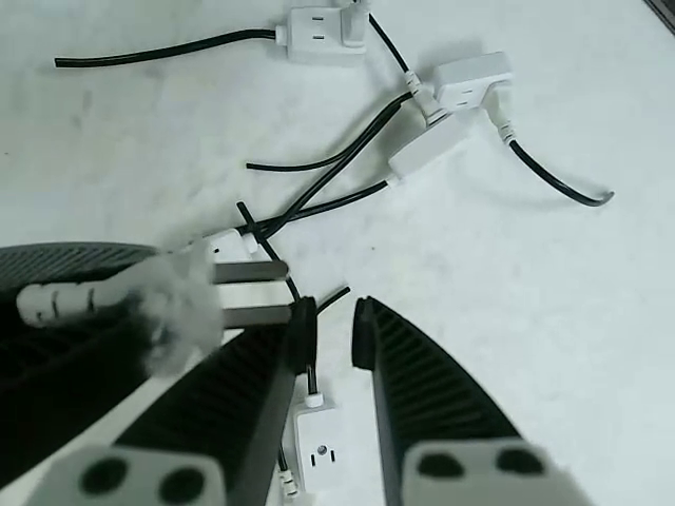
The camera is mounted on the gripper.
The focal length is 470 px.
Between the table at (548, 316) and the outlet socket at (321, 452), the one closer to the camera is the outlet socket.
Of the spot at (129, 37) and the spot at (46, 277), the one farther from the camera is the spot at (129, 37).
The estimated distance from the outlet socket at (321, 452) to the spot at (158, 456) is 23 centimeters.
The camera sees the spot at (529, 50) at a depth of 35 centimeters.
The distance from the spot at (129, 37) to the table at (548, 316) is 33 centimeters.
